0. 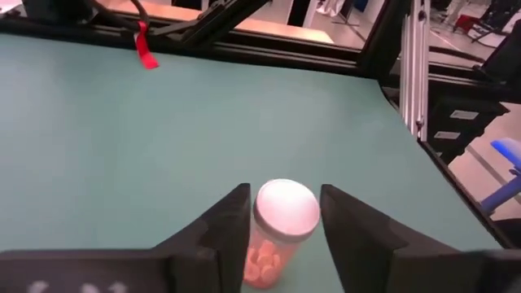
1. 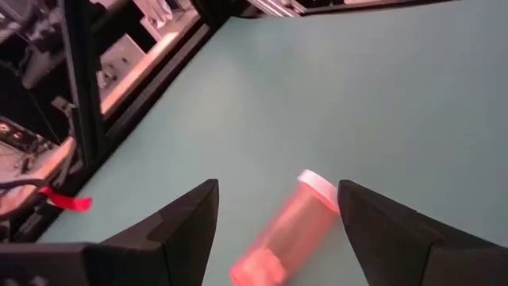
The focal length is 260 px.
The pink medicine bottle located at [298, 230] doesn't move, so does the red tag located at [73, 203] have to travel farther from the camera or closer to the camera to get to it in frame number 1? closer
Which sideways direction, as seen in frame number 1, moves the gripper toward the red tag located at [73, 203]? left
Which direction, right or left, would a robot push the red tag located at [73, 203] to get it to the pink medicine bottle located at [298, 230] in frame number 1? right
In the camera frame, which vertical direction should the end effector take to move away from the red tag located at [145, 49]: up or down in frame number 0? down
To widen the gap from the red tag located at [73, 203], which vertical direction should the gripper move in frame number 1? up
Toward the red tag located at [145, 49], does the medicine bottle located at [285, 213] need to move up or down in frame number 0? up
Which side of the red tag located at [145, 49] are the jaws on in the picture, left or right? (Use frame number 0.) right
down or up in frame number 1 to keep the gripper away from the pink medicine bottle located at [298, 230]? up
